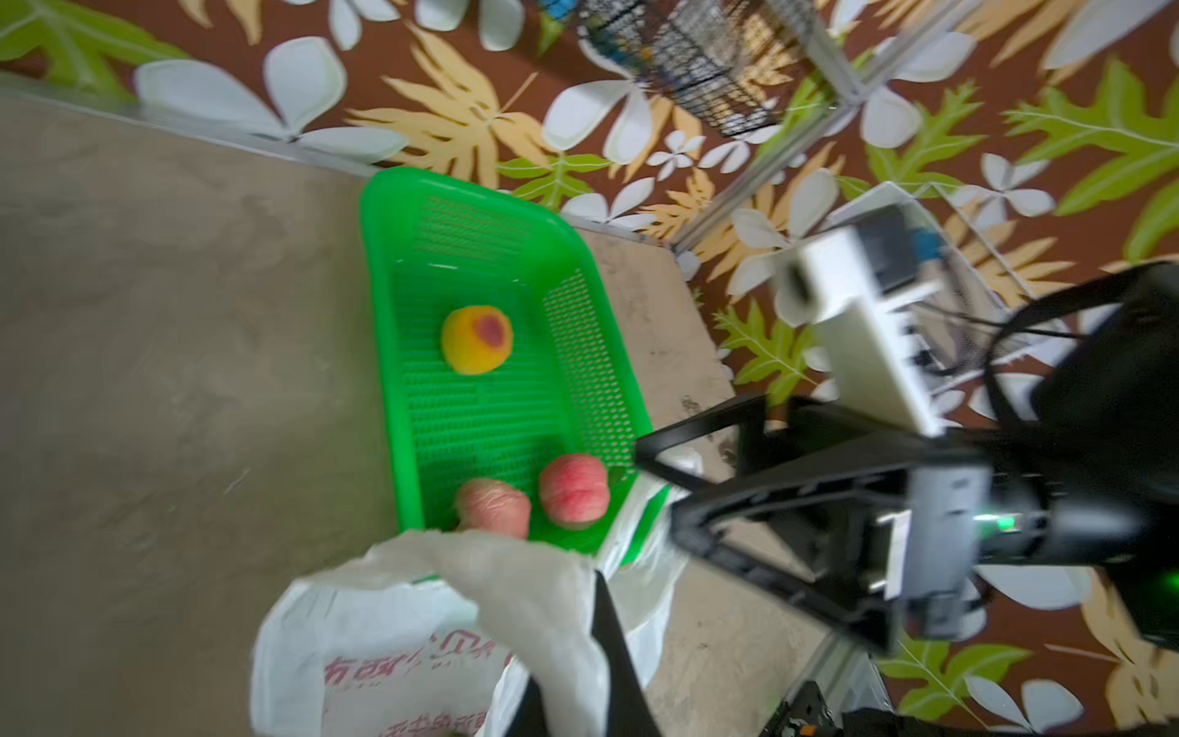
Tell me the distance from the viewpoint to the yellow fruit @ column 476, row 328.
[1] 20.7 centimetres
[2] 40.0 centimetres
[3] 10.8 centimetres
2
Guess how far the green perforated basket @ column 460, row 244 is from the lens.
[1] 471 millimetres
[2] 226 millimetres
1
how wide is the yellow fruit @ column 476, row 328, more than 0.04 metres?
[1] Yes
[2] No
1
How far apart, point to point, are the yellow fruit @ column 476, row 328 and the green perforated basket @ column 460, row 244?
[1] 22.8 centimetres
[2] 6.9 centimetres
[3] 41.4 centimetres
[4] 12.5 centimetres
4
